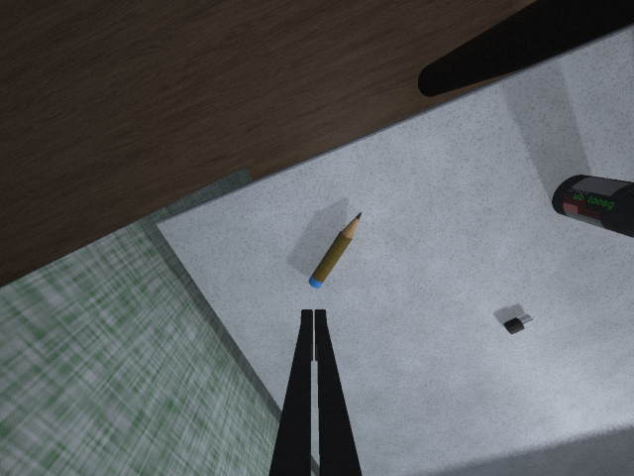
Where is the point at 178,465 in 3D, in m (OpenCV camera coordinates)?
(-0.144, 0.237, 0.265)

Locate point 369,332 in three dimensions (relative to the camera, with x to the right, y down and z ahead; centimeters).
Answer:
(7.6, 13.9, 37.2)

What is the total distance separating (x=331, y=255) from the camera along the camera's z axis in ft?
1.003

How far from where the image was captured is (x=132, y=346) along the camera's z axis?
26.3cm

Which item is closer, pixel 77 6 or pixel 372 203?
pixel 372 203

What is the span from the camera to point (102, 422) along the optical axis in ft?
0.704

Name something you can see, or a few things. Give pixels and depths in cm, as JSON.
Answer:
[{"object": "marker", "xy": [334, 253], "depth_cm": 30.4}, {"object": "bottle", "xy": [597, 202], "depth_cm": 25.3}, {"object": "plug", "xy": [518, 323], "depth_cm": 35.5}]

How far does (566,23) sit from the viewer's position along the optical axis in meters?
0.331

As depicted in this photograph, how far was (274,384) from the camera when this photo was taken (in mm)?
409

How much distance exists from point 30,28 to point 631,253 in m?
1.417

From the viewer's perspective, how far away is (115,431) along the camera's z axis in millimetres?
221

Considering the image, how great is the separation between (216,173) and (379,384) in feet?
2.602

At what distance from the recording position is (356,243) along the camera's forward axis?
318 mm

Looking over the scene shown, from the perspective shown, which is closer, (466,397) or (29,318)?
(29,318)

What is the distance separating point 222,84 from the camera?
0.778 metres

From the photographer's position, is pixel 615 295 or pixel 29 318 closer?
pixel 29 318

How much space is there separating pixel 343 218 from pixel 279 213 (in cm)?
7.6

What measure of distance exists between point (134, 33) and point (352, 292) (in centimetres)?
95.0
